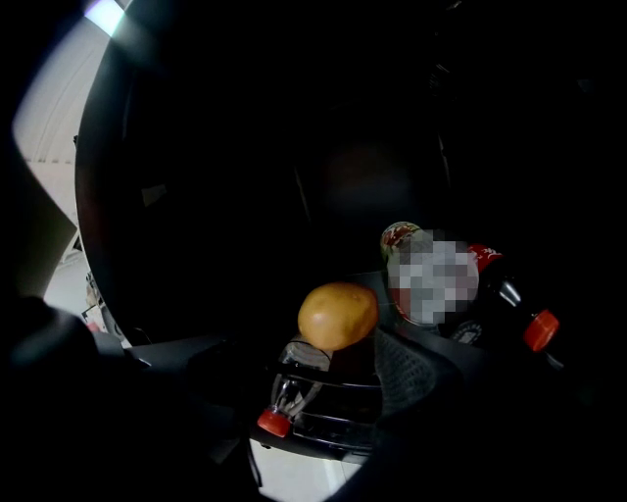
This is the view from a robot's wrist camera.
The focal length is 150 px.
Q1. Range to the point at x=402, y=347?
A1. 6.1 cm

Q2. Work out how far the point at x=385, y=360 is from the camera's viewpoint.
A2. 7.0 cm

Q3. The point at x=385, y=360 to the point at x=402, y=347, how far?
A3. 1.8 cm

